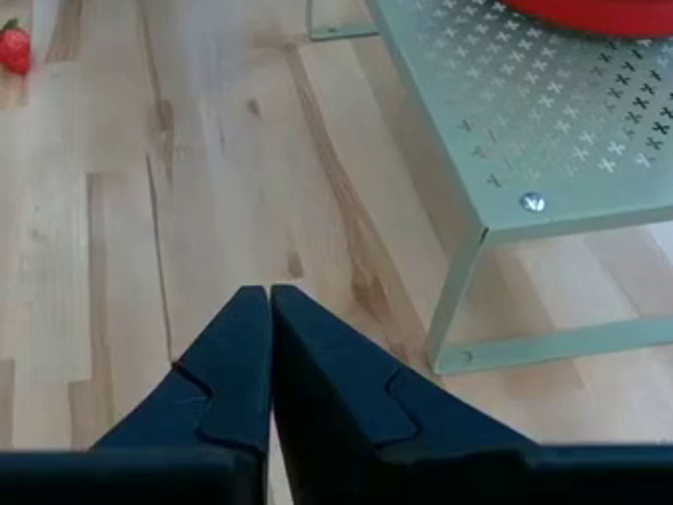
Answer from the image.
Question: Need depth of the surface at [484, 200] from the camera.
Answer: about 273mm

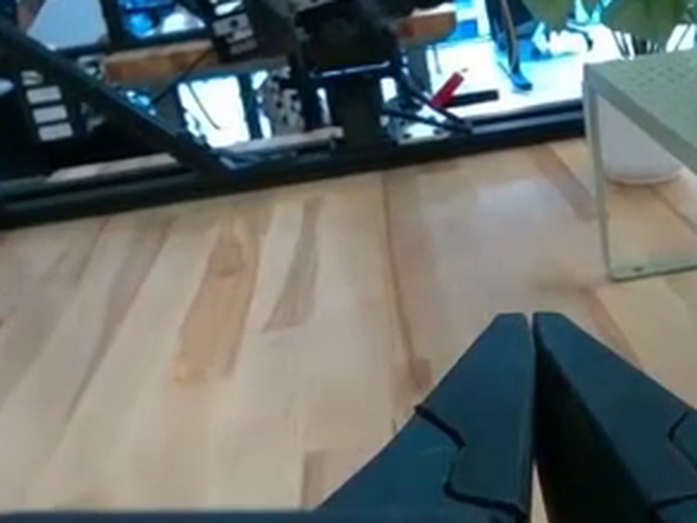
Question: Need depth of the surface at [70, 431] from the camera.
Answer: about 443mm

